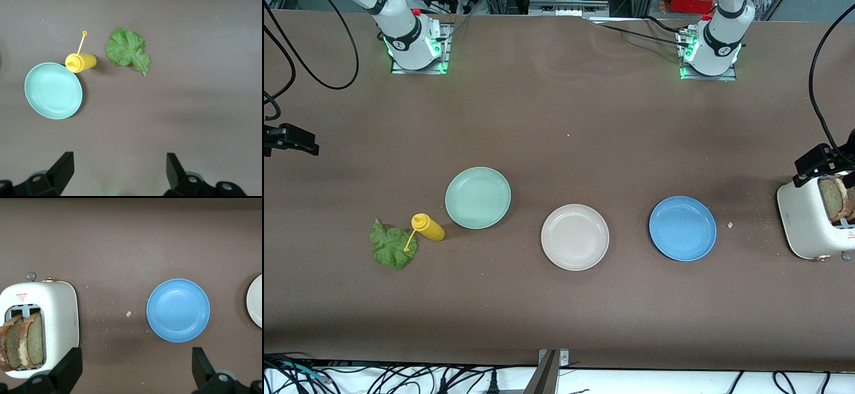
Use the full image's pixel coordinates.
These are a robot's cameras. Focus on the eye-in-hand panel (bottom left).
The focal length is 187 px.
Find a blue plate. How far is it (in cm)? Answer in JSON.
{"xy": [177, 309], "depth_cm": 59.5}
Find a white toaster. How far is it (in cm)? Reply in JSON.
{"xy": [56, 307], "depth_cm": 44.6}
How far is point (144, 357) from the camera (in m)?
0.595
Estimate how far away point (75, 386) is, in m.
0.584
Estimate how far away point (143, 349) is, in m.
0.595
